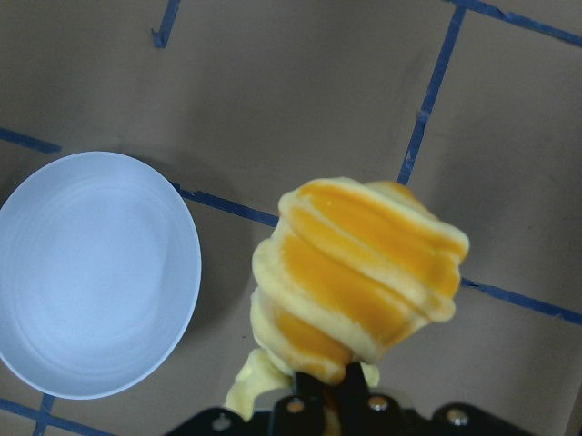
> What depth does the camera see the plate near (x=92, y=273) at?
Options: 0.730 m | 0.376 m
0.376 m
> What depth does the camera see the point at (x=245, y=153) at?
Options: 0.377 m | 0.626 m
0.377 m
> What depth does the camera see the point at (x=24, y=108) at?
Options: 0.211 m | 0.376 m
0.376 m
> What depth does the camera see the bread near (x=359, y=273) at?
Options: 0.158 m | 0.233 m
0.158 m
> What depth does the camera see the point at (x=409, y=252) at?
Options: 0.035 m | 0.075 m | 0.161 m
0.161 m
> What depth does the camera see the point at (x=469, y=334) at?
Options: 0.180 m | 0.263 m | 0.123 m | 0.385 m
0.385 m
